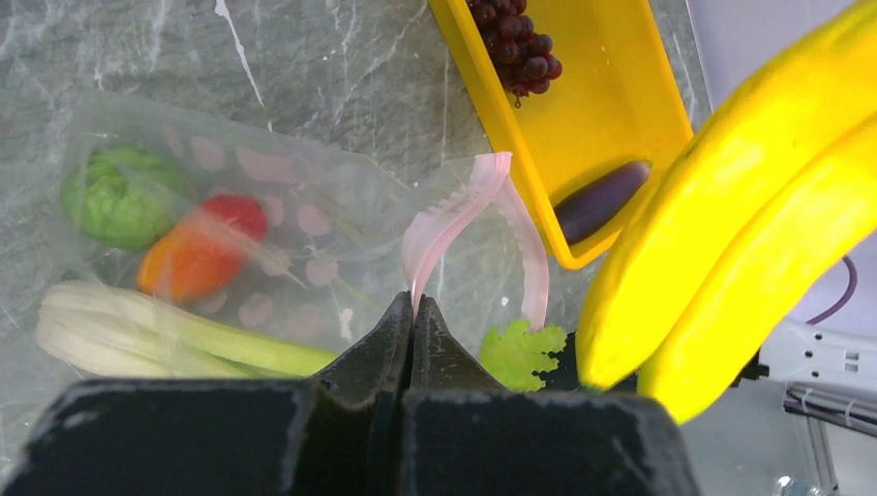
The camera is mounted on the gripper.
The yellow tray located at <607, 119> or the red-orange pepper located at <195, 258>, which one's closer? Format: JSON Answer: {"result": "red-orange pepper"}
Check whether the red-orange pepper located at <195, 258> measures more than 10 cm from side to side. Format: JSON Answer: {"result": false}
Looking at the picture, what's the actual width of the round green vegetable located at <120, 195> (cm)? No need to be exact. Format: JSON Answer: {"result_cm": 8}
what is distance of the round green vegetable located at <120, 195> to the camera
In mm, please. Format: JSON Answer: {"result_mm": 330}
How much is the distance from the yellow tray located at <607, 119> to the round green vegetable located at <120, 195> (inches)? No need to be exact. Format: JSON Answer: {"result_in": 20}
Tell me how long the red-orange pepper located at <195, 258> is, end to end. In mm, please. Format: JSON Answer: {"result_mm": 108}
